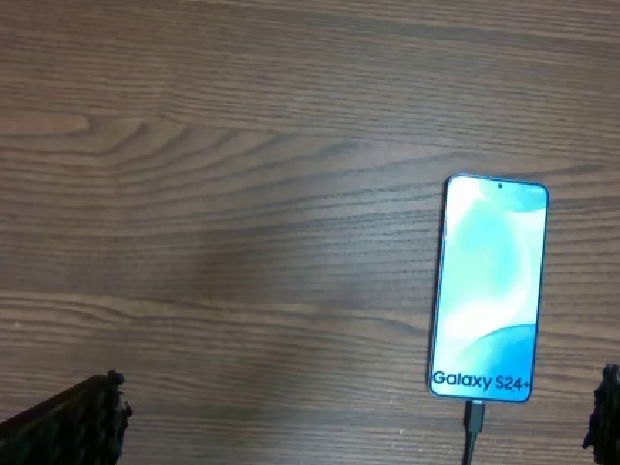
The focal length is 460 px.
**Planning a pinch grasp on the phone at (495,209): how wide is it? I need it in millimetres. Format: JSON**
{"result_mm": 74}

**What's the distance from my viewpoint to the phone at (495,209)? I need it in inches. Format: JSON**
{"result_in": 12.9}

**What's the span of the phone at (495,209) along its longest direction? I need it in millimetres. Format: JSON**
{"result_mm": 156}

